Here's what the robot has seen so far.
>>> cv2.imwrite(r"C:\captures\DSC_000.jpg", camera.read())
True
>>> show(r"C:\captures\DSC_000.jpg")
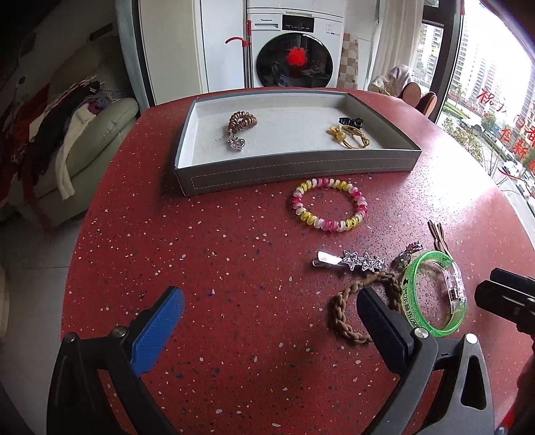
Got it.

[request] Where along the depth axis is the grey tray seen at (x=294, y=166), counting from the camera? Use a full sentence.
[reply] The z-distance from the camera to the grey tray seen at (x=294, y=166) is 19 centimeters.
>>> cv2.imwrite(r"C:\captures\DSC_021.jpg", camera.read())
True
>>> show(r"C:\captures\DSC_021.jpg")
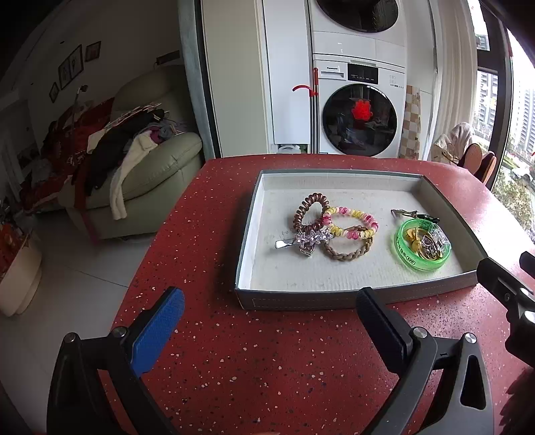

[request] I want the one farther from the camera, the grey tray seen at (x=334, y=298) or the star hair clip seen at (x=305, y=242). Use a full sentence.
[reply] Of the grey tray seen at (x=334, y=298) and the star hair clip seen at (x=305, y=242), the more remote from the camera is the star hair clip.
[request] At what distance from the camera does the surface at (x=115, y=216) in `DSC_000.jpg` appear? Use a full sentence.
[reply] The surface at (x=115, y=216) in `DSC_000.jpg` appears at a camera distance of 18 centimeters.
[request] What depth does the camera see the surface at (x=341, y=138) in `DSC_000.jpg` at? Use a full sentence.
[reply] The estimated depth of the surface at (x=341, y=138) in `DSC_000.jpg` from the camera is 25 centimeters.
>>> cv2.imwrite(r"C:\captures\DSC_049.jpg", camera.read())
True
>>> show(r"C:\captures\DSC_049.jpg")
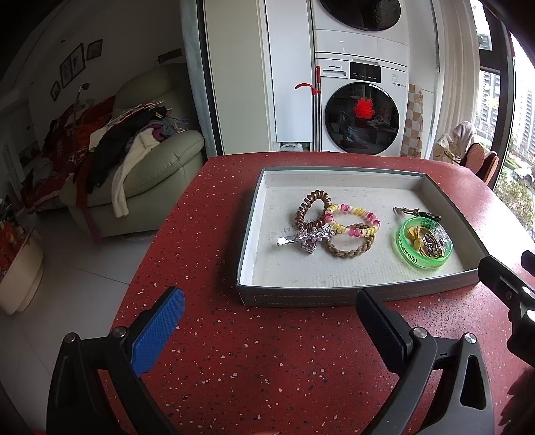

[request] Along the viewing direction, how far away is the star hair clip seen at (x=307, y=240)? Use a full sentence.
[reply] The depth of the star hair clip seen at (x=307, y=240) is 22 centimeters.
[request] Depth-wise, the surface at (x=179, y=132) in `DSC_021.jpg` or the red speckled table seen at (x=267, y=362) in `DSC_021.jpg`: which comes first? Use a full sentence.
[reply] The surface at (x=179, y=132) in `DSC_021.jpg` and the red speckled table seen at (x=267, y=362) in `DSC_021.jpg` differ in depth, and the closer of them is the red speckled table seen at (x=267, y=362) in `DSC_021.jpg`.
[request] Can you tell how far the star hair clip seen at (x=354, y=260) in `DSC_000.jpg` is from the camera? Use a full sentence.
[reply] The star hair clip seen at (x=354, y=260) in `DSC_000.jpg` is at a depth of 14 centimeters.
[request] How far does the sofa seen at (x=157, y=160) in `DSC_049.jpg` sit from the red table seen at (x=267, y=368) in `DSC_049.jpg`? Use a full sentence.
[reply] The red table seen at (x=267, y=368) in `DSC_049.jpg` and the sofa seen at (x=157, y=160) in `DSC_049.jpg` sit about 88 centimeters from each other.
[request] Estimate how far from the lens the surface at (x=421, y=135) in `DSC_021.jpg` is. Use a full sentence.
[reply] Measured from the camera, the surface at (x=421, y=135) in `DSC_021.jpg` is 109 centimeters away.
